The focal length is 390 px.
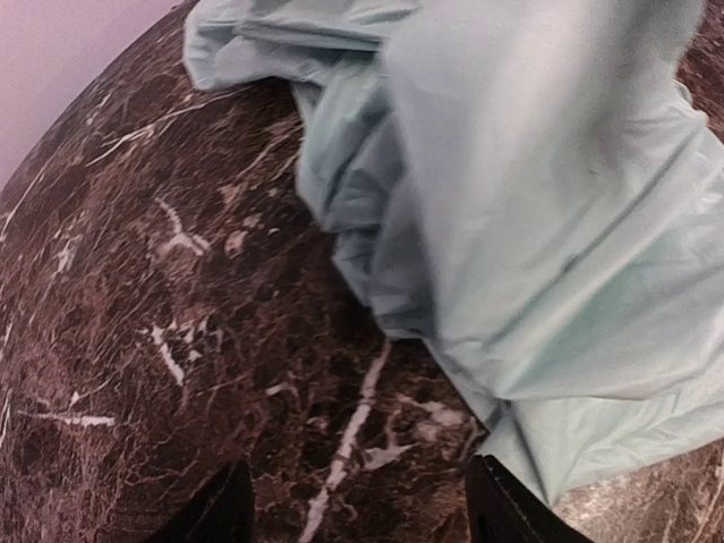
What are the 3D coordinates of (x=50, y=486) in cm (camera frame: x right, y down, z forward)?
(-19.7, 13.7, 16.4)

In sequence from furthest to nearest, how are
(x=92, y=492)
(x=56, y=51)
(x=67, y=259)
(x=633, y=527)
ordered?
(x=56, y=51) > (x=67, y=259) > (x=92, y=492) > (x=633, y=527)

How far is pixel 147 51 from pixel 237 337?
0.367 m

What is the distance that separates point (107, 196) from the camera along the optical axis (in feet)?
0.812

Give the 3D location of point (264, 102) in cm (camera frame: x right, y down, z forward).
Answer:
(-6.6, -11.6, 24.4)

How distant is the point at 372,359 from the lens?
6.34 inches

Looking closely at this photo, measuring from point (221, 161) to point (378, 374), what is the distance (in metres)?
0.164

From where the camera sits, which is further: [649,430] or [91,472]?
[91,472]

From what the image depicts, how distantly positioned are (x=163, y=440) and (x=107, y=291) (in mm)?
106

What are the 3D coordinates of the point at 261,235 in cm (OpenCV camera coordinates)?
(-5.3, -1.9, 19.8)

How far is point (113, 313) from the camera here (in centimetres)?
20.2

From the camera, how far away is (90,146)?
286 mm

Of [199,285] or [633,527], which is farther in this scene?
[199,285]

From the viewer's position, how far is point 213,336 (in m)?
0.181

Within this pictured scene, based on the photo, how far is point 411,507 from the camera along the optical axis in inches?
5.24

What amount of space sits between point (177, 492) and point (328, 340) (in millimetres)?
108

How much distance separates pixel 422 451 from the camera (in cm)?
14.2

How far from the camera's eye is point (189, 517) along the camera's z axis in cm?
6.1

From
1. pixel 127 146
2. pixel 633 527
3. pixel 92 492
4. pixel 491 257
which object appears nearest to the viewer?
pixel 491 257

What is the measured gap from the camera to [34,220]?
0.269 metres

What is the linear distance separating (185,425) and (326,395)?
0.245ft

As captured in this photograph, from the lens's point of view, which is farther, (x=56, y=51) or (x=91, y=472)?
(x=56, y=51)

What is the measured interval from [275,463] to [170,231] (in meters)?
0.148
